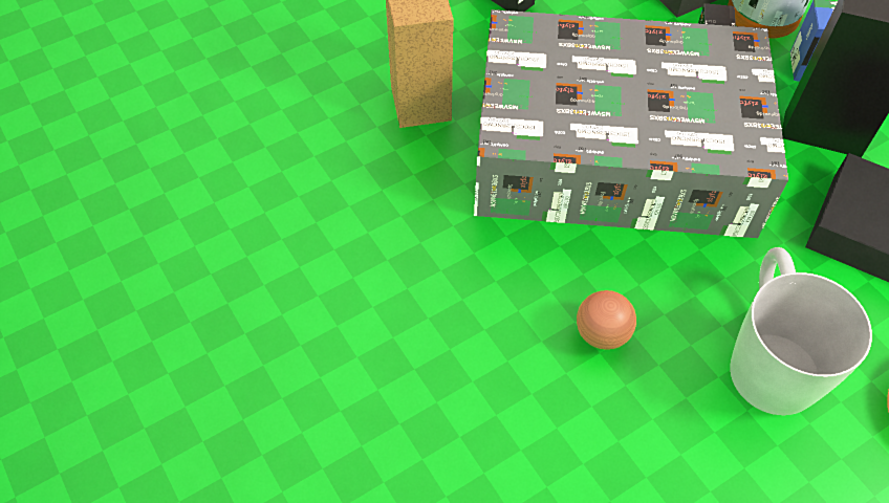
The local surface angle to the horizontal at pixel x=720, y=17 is 0°.
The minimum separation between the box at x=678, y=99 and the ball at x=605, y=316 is 7.6 cm.
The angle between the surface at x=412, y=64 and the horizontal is 90°.
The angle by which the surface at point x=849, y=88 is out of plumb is 0°.
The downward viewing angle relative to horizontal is 57°.
